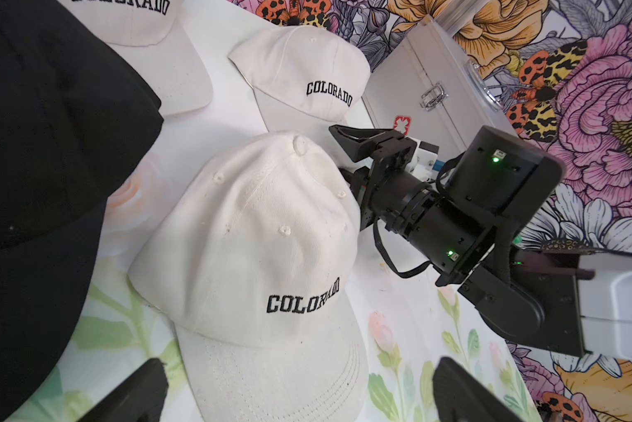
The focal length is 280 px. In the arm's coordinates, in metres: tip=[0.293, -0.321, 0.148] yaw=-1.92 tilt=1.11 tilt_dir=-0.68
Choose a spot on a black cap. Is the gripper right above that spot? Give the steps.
Black cap: at (40, 122)
Where the gripper would land: (191, 386)
Gap right in the image: about -0.108 m
Gap up in the image: about 0.090 m
Image right, in the arm's axes = (cos(yaw), sin(yaw)) = (cos(-1.92), sin(-1.92)) = (-0.342, -0.940)
Image up, in the arm's axes = (-sin(yaw), cos(yaw)) = (0.940, -0.342)
Move = gap right * image right + gap up * image up = -0.108 * (-0.342, -0.940) + 0.090 * (0.940, -0.342) = (0.122, 0.071) m
New position = tip + move = (0.293, -0.321) + (0.122, 0.071) = (0.415, -0.250) m
Length of the move = sqrt(0.122^2 + 0.071^2) = 0.141 m
Lined up (within 0.02 m)? 0.141 >= 0.02, so no
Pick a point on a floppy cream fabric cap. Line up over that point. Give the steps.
Floppy cream fabric cap: at (243, 263)
Where the gripper would land: (191, 386)
Gap right in the image: about 0.008 m
Gap up in the image: about 0.070 m
Image right, in the arm's axes = (cos(yaw), sin(yaw)) = (cos(-1.92), sin(-1.92)) = (-0.342, -0.940)
Image up, in the arm's axes = (-sin(yaw), cos(yaw)) = (0.940, -0.342)
Move = gap right * image right + gap up * image up = 0.008 * (-0.342, -0.940) + 0.070 * (0.940, -0.342) = (0.063, -0.031) m
New position = tip + move = (0.293, -0.321) + (0.063, -0.031) = (0.356, -0.352) m
Length of the move = sqrt(0.063^2 + (-0.031)^2) = 0.070 m
Lined up already (within 0.02 m)? 0.070 >= 0.02, so no
